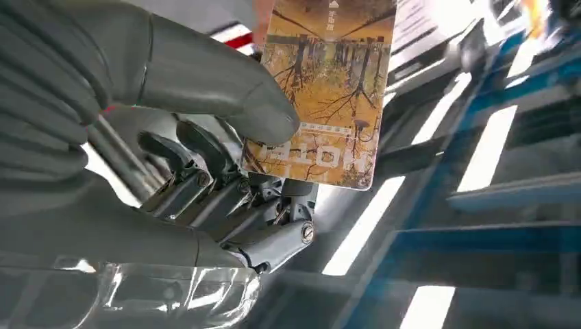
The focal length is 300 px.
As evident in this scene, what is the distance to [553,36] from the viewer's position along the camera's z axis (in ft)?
5.189

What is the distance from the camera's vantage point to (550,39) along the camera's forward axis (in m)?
1.590

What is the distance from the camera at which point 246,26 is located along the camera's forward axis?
50.96 inches
